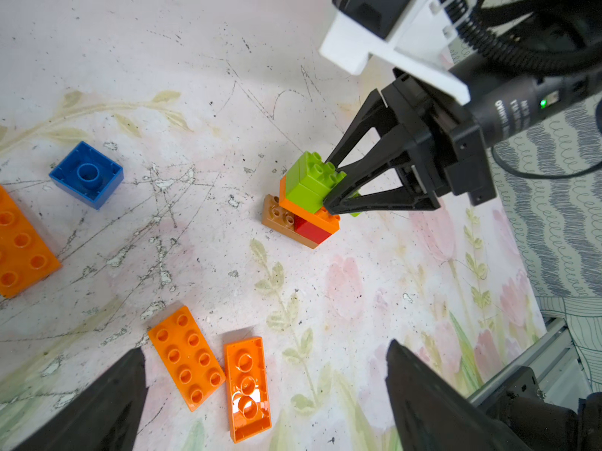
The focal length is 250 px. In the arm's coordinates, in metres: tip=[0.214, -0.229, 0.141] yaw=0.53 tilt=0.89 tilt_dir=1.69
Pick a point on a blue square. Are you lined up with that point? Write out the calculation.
Blue square: pixel (88, 174)
Spot straight below the gripper: (199, 336)
Error right in the image ≈ -0.090 m
Error up in the image ≈ 0.106 m
Image right, in the arm's axes = (cos(yaw), sin(yaw)) = (cos(0.53), sin(0.53)) = (0.863, 0.506)
Image up, in the arm's axes = (-sin(yaw), cos(yaw)) = (-0.506, 0.863)
Move = error right × image right + error up × image up = -0.090 × (0.863, 0.506) + 0.106 × (-0.506, 0.863) = (-0.131, 0.046) m
Target = tip + move = (0.214, -0.229) + (-0.131, 0.046) = (0.083, -0.183) m
Length of the move = √((-0.131)² + 0.046²) = 0.139 m
Lined up (within 0.02 m)? 0.139 ≥ 0.02, so no
